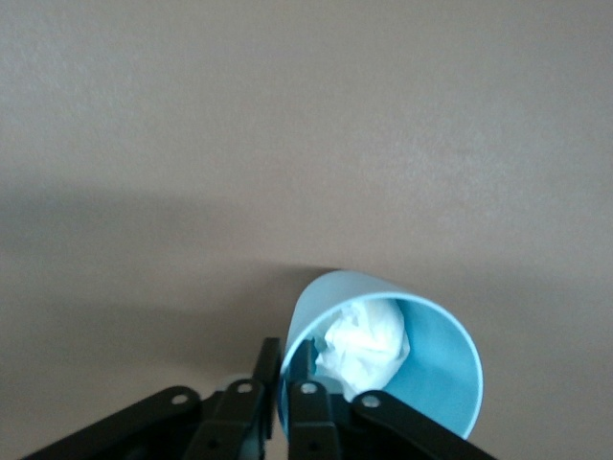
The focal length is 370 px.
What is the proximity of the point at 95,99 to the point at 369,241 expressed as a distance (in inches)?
6.23

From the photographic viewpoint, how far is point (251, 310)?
20.4 cm

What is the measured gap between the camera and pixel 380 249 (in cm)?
20.7

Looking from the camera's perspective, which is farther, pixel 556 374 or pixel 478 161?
pixel 556 374

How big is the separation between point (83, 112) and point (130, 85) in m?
0.027

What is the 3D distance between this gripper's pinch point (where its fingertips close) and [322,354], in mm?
29

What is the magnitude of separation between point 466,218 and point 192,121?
159mm

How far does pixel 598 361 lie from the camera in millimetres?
230

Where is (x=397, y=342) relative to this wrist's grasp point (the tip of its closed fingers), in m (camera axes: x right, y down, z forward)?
(0.055, -0.006, 0.027)

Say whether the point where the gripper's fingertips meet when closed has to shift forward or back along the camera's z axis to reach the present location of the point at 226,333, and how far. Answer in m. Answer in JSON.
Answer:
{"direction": "forward", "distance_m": 0.040}

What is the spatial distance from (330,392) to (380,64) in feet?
0.529

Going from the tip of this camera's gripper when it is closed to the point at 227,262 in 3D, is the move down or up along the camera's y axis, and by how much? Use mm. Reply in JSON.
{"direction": "up", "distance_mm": 47}

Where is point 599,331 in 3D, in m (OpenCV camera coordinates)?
(0.179, 0.060, 0.227)

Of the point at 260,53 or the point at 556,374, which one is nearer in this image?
the point at 260,53

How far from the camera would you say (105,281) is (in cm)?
19.5

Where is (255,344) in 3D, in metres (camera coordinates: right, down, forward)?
(-0.030, 0.062, 0.207)

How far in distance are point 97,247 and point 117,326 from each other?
4.4 centimetres

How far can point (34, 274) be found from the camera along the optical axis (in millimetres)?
191

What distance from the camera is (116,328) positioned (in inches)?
7.81

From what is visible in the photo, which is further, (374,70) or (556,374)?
(556,374)

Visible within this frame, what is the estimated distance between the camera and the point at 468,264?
0.214 m

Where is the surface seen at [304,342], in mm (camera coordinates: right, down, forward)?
(-2, 46, 156)

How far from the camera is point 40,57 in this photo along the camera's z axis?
178 millimetres

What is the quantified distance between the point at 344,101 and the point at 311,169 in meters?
0.040

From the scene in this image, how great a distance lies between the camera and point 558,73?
20.4 centimetres
